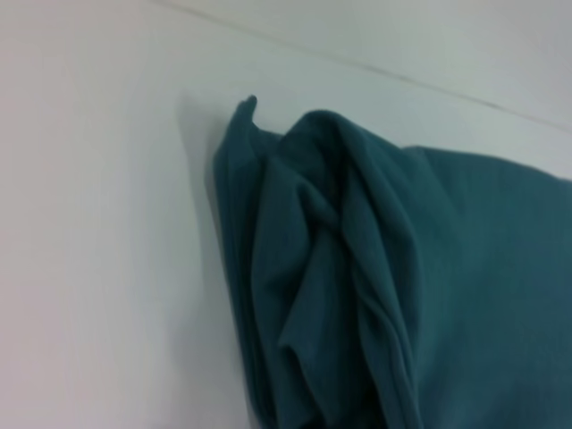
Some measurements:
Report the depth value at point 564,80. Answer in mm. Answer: 640 mm.
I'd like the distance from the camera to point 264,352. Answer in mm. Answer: 221 mm.
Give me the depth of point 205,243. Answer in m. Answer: 0.243 m.
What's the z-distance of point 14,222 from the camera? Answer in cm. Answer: 20.2 cm.
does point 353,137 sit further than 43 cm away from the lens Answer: No.
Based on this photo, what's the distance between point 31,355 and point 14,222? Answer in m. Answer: 0.051 m.
